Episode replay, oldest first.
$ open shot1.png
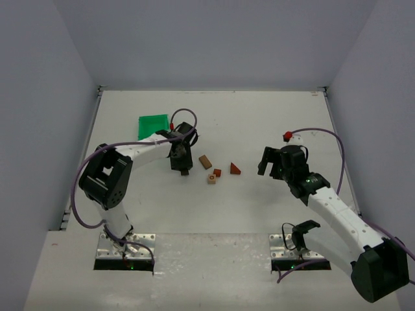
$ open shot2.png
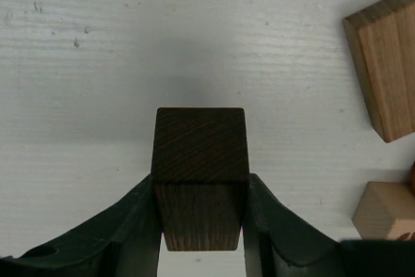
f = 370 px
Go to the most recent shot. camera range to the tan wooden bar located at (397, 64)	14.6 centimetres.
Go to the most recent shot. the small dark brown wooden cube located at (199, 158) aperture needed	3.1 centimetres.
